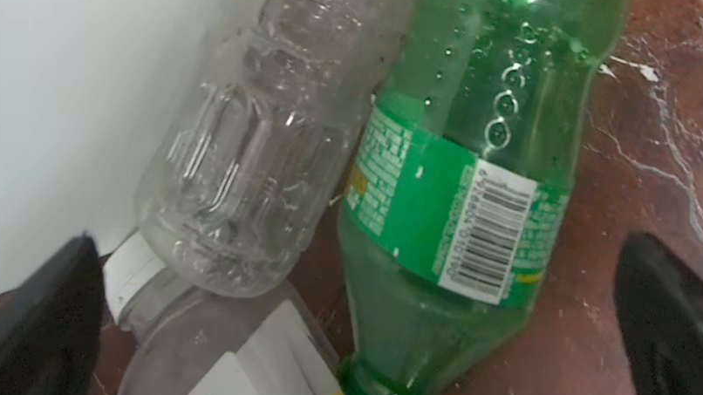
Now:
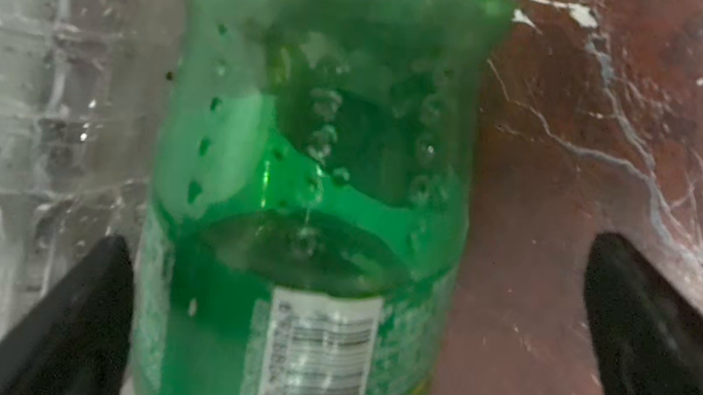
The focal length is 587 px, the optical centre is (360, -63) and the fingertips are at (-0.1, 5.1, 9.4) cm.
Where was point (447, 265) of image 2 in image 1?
[567, 190]
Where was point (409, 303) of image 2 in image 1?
[548, 198]
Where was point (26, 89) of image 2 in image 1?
[309, 40]
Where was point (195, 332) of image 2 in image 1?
[418, 188]
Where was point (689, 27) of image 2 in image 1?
out of view
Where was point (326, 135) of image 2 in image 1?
[516, 79]
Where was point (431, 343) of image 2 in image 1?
[550, 245]
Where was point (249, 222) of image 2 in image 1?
[465, 121]
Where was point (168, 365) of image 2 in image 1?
[392, 215]
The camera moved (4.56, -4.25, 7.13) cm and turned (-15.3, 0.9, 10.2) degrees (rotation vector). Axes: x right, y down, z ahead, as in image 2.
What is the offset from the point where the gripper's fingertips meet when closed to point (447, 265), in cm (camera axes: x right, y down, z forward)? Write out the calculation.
In image 1: (567, 190)
Lens distortion: small
With the camera's turn undone = (567, 190) rotated by (15.3, -0.9, -10.2) degrees = (569, -16)
Shift in y = -16 − 265 = -281 px
Pixels from centre = -16 − (-63) = 47 px
Depth = (focal length × move down − pixels from centre × move ahead) ÷ shift = (587 × (-4.25) − 47 × 7.13) ÷ (-281) = (-2494.75 − 335.11) ÷ (-281) = -2829.86 ÷ (-281) = 10.1 cm
Right of the camera ≈ 1.5 cm
Down from the camera ≈ 5.3 cm
Offset = (right, down, depth) − fingertips = (1.5, 5.3, 10.1) − (-0.1, 5.1, 9.4) = (1.6, 0.2, 0.7) cm
If I closed now, would that point be between the fingertips? yes
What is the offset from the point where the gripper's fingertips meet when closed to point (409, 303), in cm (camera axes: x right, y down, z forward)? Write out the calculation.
In image 1: (548, 198)
Lens distortion: small
With the camera's turn undone = (548, 198) rotated by (15.3, -0.9, -10.2) degrees = (552, -6)
Shift in y = -6 − 303 = -309 px
Pixels from centre = -6 − (-63) = 57 px
Depth = (focal length × move down − pixels from centre × move ahead) ÷ shift = (587 × (-4.25) − 57 × 7.13) ÷ (-309) = (-2494.75 − 406.41) ÷ (-309) = -2901.16 ÷ (-309) = 9.4 cm
Right of the camera ≈ 0.8 cm
Down from the camera ≈ 5.5 cm
Offset = (right, down, depth) − fingertips = (0.8, 5.5, 9.4) − (-0.1, 5.1, 9.4) = (0.9, 0.4, 0.0) cm
If I closed now, would that point be between the fingertips? yes
